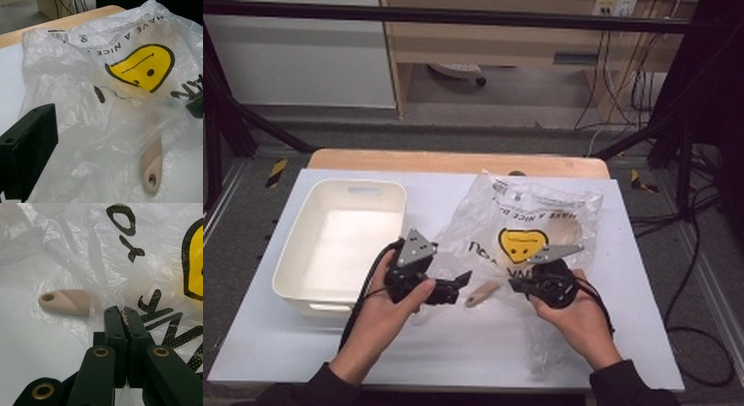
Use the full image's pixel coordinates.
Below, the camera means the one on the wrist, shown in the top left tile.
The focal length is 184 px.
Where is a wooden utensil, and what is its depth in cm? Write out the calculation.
Position in the image: (152, 167)
Edge pixels: (140, 164), (162, 164)
Span in the image = 162 - 140 = 22 px
Actual span ≈ 2.4 cm
Depth = focal length × actual span / span in the image = 184 × 2.4 / 22 = 20.1 cm
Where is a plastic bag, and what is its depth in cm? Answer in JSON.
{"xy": [101, 105], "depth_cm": 26.4}
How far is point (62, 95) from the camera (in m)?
0.28
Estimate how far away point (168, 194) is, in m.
0.19
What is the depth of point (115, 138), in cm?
23.1
